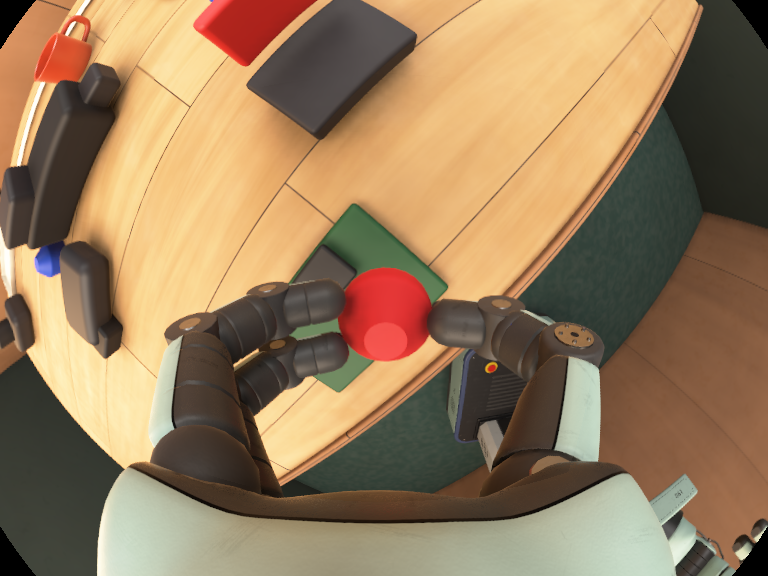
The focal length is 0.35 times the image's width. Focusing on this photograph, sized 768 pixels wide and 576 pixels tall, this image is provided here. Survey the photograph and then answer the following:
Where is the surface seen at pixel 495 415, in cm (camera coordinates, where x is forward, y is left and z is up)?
(100.5, -47.4, -54.2)

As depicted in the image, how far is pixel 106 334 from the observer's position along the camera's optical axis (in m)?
0.219

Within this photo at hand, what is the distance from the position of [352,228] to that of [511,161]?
0.150m

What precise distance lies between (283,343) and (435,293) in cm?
14.3

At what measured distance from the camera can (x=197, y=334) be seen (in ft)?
0.247

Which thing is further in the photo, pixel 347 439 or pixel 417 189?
pixel 347 439

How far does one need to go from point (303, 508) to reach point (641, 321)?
2009mm

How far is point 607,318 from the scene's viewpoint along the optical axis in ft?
3.810

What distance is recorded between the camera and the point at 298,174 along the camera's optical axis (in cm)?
20.5

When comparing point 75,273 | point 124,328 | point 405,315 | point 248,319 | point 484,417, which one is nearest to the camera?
point 248,319

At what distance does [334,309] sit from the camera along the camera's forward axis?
12.2 cm

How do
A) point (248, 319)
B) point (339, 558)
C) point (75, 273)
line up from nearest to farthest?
point (339, 558), point (248, 319), point (75, 273)

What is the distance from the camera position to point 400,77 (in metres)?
0.178

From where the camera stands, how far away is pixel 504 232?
223 millimetres

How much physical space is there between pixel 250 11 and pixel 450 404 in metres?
1.316

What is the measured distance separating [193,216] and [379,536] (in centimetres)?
28.2

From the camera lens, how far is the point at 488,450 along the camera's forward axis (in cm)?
87.6

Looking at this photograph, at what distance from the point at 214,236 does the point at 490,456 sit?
3.588ft

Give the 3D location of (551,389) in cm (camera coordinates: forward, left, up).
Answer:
(6.3, -4.7, -2.9)

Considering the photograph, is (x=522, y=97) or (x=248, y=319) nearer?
(x=248, y=319)

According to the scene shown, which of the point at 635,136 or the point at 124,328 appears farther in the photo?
the point at 124,328

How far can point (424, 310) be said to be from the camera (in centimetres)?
13.5

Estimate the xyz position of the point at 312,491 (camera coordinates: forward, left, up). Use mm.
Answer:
(1571, 527, -1501)
